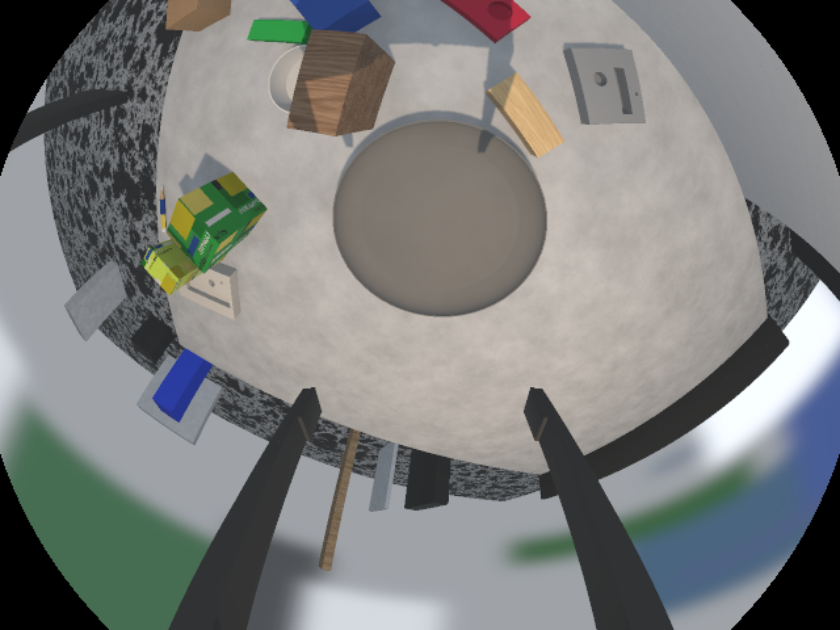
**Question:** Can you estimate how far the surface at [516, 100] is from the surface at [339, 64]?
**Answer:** 15.5 centimetres

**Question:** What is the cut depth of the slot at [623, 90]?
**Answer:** 1.7 centimetres

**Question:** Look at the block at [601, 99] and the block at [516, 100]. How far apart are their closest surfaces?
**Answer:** 3.7 centimetres

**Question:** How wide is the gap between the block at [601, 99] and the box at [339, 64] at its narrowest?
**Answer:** 16.9 centimetres

